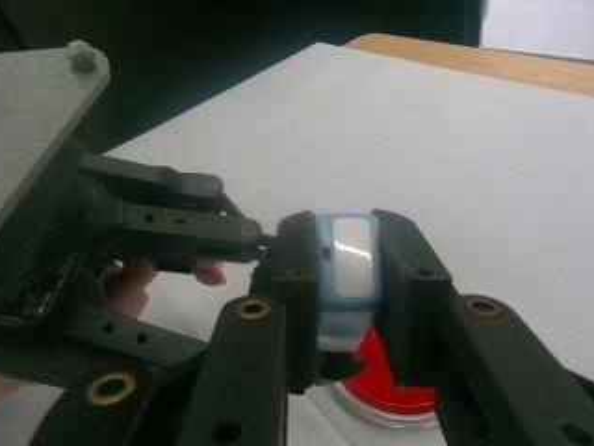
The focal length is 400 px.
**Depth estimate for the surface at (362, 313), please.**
8.7cm

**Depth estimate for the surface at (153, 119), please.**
111.5cm

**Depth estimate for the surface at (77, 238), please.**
11.9cm

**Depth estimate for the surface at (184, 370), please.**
6.3cm

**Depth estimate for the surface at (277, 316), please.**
6.8cm

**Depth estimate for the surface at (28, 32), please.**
93.4cm

